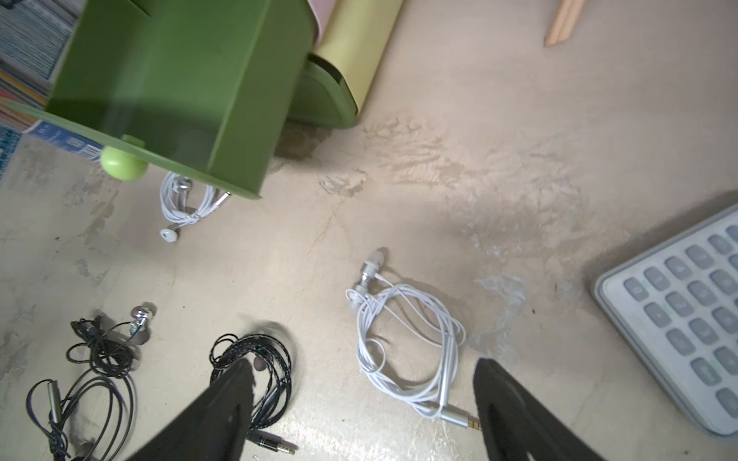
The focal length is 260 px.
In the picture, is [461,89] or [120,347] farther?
[120,347]

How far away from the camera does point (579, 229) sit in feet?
0.572

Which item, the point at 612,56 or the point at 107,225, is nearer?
the point at 612,56

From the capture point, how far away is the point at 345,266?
22.0 centimetres

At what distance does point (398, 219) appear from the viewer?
0.708ft

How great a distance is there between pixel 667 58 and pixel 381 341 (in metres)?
0.281

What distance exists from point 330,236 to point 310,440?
0.481 ft

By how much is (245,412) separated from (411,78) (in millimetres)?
263

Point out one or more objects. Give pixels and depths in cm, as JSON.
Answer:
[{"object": "white coiled wired earphones", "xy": [403, 343], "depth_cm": 19.1}, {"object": "beige worktop", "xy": [459, 151], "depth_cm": 21.4}]

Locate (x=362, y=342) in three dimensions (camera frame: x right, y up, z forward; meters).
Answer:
(-0.002, -0.078, 0.191)

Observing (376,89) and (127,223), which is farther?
(127,223)

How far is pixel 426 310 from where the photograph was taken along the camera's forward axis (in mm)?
192

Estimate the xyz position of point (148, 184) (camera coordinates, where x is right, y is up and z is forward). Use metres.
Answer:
(-0.276, 0.052, 0.330)

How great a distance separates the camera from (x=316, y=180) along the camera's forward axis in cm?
25.1

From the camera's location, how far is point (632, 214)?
167mm

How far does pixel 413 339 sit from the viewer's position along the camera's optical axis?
19.0 centimetres

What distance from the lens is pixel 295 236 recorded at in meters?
0.242

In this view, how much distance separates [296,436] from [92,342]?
0.800ft
